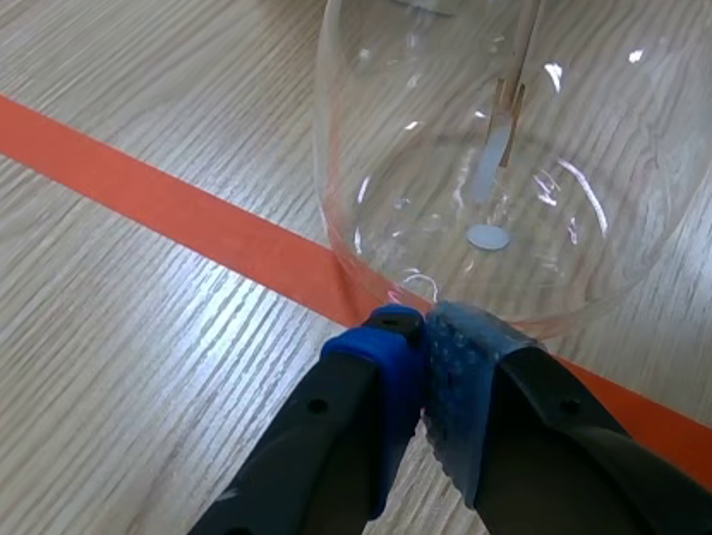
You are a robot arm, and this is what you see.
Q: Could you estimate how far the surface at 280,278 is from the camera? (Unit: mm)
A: 193 millimeters
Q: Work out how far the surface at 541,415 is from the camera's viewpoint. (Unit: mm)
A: 85 millimeters
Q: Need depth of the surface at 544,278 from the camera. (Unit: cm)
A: 18.6 centimeters
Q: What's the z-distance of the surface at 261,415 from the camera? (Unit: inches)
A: 6.7 inches
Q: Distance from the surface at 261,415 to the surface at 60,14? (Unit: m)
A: 0.183 meters
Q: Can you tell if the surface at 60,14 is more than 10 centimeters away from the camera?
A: yes
